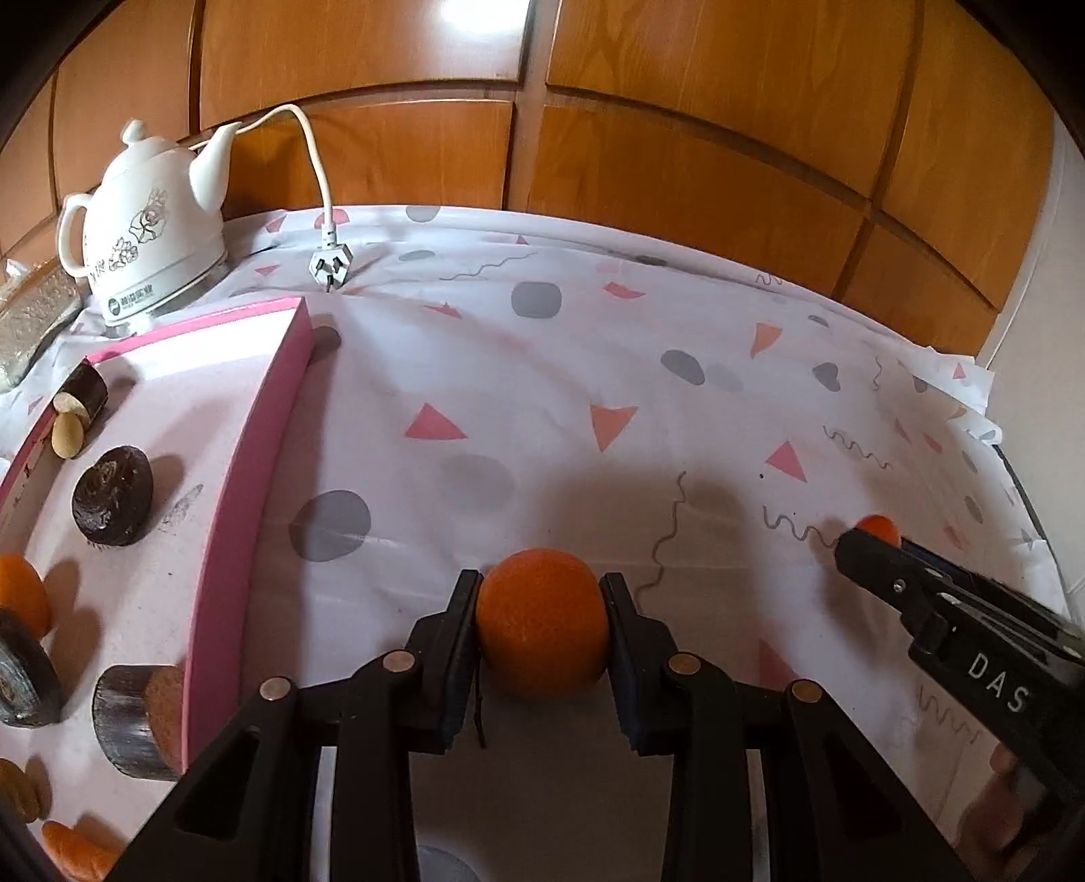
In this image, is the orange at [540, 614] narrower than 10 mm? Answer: No.
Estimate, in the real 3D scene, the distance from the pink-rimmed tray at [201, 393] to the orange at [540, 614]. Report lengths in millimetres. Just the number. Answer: 208
